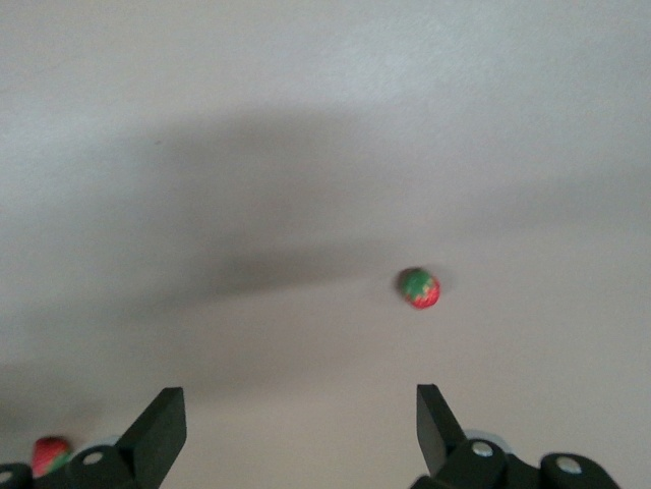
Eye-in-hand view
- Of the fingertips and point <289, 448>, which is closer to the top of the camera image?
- The fingertips are closer to the top edge than point <289, 448>.
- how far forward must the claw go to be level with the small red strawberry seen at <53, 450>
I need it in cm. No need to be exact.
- 21 centimeters in the pointing direction.
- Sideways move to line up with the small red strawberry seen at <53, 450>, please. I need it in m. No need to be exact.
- About 0.26 meters left, I think.
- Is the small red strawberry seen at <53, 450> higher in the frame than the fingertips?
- No.
